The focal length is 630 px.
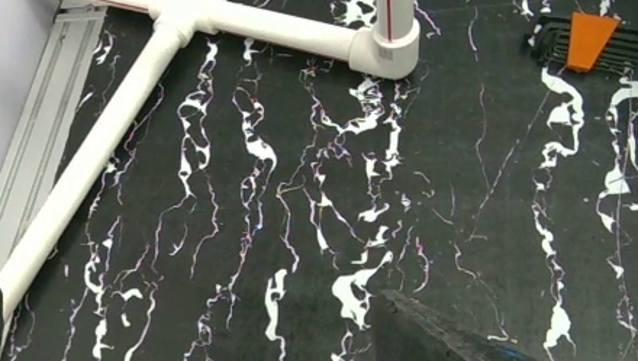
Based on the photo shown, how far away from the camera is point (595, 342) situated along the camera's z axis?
1.340 ft

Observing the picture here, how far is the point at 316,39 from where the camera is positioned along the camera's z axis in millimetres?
518

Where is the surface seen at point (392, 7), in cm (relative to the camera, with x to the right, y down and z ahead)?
(4.6, -11.6, 45.0)

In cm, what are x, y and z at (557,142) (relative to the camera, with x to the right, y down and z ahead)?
(16.2, -2.5, 47.9)

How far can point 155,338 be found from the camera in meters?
0.432

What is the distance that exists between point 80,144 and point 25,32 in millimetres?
178

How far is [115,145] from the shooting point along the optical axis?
510 millimetres

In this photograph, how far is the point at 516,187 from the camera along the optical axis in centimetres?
46.4

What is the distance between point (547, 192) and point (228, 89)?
0.840ft

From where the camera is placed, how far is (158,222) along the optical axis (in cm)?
47.9

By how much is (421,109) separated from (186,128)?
18.6 cm

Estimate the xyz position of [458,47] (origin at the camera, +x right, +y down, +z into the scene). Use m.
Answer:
(0.105, -0.103, 0.530)

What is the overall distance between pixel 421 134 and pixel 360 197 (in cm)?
6.8

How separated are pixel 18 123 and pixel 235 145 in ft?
0.804

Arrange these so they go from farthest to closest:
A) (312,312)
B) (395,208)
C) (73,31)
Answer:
(73,31) > (395,208) > (312,312)

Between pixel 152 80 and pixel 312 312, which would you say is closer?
pixel 312 312

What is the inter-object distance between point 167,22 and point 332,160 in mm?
194

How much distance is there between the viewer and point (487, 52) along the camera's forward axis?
1.718 feet

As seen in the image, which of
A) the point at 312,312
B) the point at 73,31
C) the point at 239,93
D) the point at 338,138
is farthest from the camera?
the point at 73,31

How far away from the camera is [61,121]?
1.861 ft

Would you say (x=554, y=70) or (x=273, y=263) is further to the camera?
(x=554, y=70)

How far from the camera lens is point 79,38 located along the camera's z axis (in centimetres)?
61.6

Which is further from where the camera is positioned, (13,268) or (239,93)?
(239,93)
